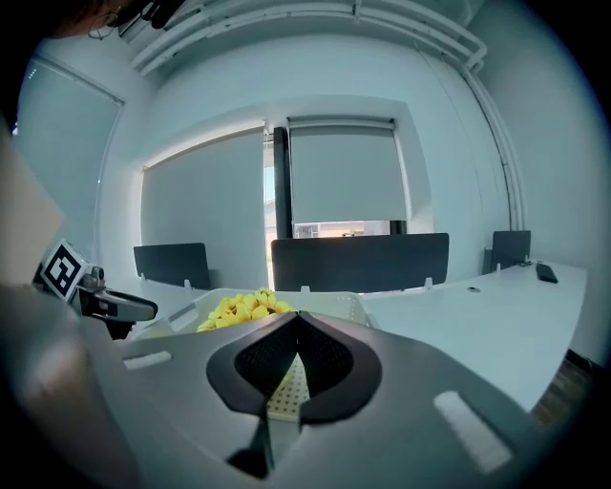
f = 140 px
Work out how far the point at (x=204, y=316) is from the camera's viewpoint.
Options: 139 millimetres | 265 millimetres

265 millimetres

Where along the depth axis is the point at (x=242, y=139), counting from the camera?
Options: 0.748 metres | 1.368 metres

0.748 metres

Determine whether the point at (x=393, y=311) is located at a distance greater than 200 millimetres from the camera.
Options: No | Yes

Yes

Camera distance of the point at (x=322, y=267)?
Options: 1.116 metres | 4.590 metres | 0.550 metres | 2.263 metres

0.550 metres

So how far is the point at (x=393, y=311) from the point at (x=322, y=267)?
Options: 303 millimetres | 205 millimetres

303 millimetres

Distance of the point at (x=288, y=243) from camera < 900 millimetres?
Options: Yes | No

Yes

